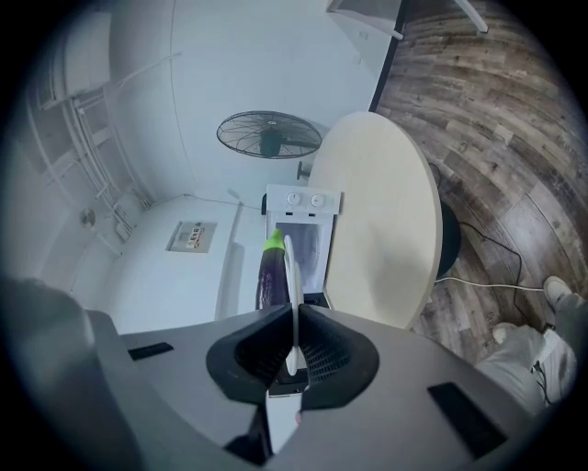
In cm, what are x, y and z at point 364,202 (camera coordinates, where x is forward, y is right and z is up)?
(34.8, 18.2, 8.9)

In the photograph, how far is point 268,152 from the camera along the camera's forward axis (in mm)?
1042

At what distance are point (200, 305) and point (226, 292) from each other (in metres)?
0.287

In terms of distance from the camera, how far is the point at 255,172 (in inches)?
62.85

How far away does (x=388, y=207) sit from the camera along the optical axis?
0.856 feet

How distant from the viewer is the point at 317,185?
0.730 meters

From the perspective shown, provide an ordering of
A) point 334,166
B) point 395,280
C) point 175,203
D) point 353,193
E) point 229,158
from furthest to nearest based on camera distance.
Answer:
1. point 175,203
2. point 229,158
3. point 334,166
4. point 353,193
5. point 395,280

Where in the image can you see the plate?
(291,277)

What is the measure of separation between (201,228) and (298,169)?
136.2 centimetres

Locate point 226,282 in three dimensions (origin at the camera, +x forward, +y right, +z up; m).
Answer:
(1.291, -0.718, -0.480)

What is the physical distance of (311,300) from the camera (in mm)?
537

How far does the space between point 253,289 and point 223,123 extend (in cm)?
147.3

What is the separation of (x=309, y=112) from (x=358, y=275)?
1.548 meters

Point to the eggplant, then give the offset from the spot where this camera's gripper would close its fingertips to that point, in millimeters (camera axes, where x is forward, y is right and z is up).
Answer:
(273, 277), offset (42, -19, 7)

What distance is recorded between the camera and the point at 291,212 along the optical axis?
0.453 meters

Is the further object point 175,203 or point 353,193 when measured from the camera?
point 175,203

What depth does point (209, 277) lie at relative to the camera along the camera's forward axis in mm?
1157

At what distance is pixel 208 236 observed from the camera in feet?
4.720

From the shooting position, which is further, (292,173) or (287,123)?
(292,173)
